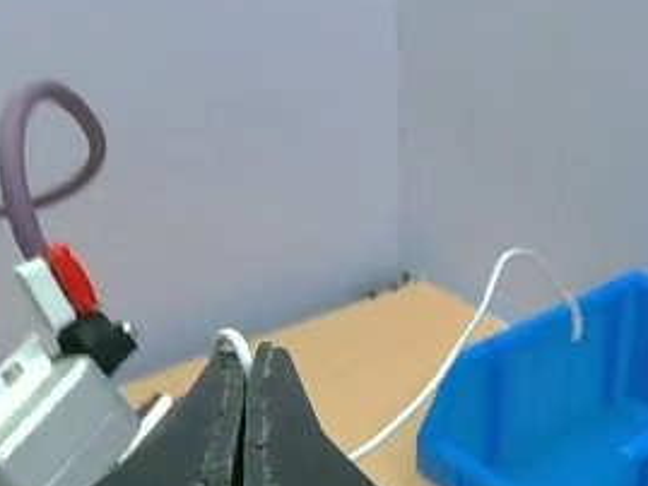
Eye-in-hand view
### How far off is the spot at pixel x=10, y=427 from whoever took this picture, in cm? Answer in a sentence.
Along the camera's viewing axis, the spot at pixel x=10, y=427 is 21.8 centimeters out.

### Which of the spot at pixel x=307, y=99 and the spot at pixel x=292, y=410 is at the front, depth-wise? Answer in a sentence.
Looking at the spot at pixel x=307, y=99 and the spot at pixel x=292, y=410, the camera sits closer to the spot at pixel x=292, y=410.

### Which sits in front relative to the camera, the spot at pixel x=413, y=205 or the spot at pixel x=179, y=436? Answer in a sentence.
Between the spot at pixel x=179, y=436 and the spot at pixel x=413, y=205, the nearer to the camera turns out to be the spot at pixel x=179, y=436.

